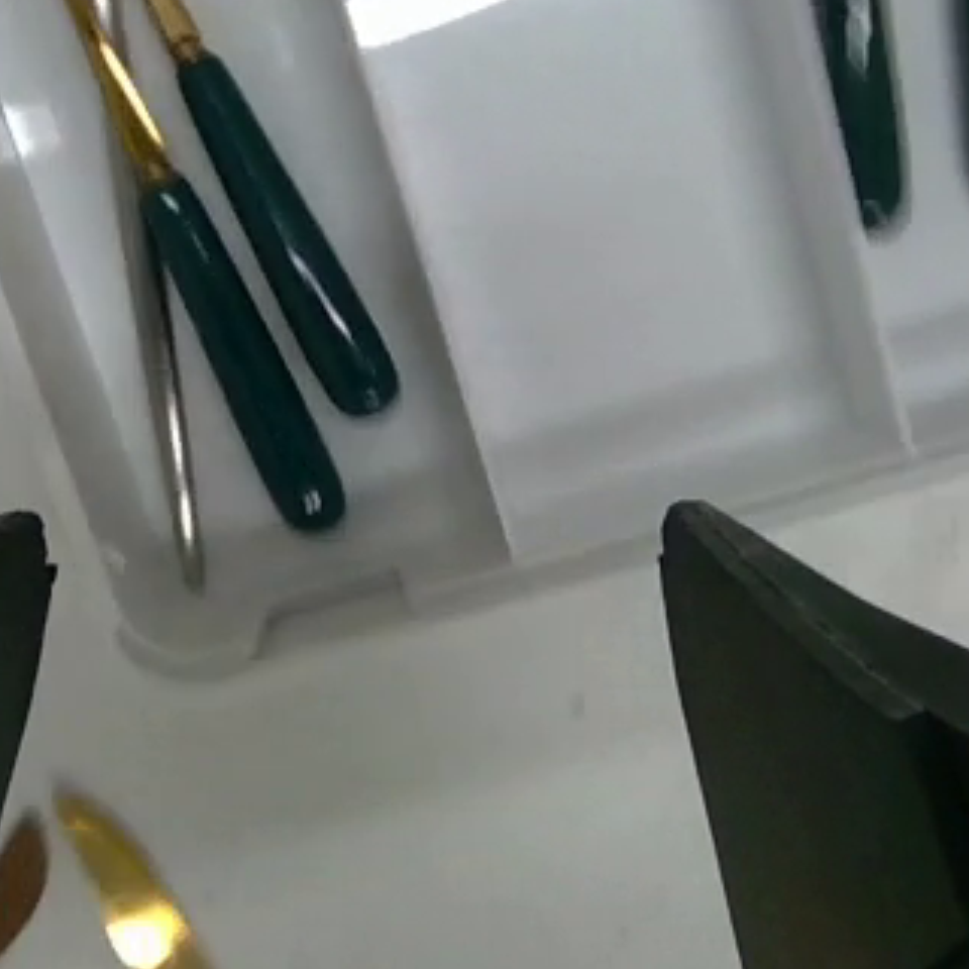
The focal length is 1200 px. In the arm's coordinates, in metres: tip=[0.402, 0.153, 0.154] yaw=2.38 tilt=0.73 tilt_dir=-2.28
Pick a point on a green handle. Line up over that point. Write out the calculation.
Green handle: pixel (334, 325)
Spot straight below the gripper: (400, 397)
Offset right in the picture ≈ -0.014 m
Offset up in the picture ≈ 0.016 m
Picture right, in the arm's axes = (cos(yaw), sin(yaw)) = (cos(2.38), sin(2.38)) = (-0.724, 0.690)
Picture up, in the arm's axes = (-sin(yaw), cos(yaw)) = (-0.690, -0.724)
Move = offset right * picture right + offset up * picture up = -0.014 * (-0.724, 0.690) + 0.016 * (-0.690, -0.724) = (-0.001, -0.021) m
New position = tip + move = (0.402, 0.153) + (-0.001, -0.021) = (0.401, 0.132) m
Length of the move = sqrt((-0.001)^2 + (-0.021)^2) = 0.021 m
Lined up already (within 0.02 m)? 0.021 >= 0.02, so no
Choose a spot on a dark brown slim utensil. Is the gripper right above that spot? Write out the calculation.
Dark brown slim utensil: pixel (16, 876)
Spot straight below the gripper: (400, 397)
Offset right in the picture ≈ -0.098 m
Offset up in the picture ≈ -0.123 m
Picture right, in the arm's axes = (cos(yaw), sin(yaw)) = (cos(2.38), sin(2.38)) = (-0.724, 0.690)
Picture up, in the arm's axes = (-sin(yaw), cos(yaw)) = (-0.690, -0.724)
Move = offset right * picture right + offset up * picture up = -0.098 * (-0.724, 0.690) + (-0.123) * (-0.690, -0.724) = (0.156, 0.021) m
New position = tip + move = (0.402, 0.153) + (0.156, 0.021) = (0.558, 0.174) m
Length of the move = sqrt(0.156^2 + 0.021^2) = 0.157 m
Lined up (within 0.02 m)? 0.157 >= 0.02, so no
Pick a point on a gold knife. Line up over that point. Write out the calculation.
Gold knife: pixel (152, 937)
Spot straight below the gripper: (400, 397)
Offset right in the picture ≈ -0.066 m
Offset up in the picture ≈ -0.140 m
Picture right, in the arm's axes = (cos(yaw), sin(yaw)) = (cos(2.38), sin(2.38)) = (-0.724, 0.690)
Picture up, in the arm's axes = (-sin(yaw), cos(yaw)) = (-0.690, -0.724)
Move = offset right * picture right + offset up * picture up = -0.066 * (-0.724, 0.690) + (-0.140) * (-0.690, -0.724) = (0.144, 0.056) m
New position = tip + move = (0.402, 0.153) + (0.144, 0.056) = (0.546, 0.209) m
Length of the move = sqrt(0.144^2 + 0.056^2) = 0.155 m
Lined up already (within 0.02 m)? 0.155 >= 0.02, so no
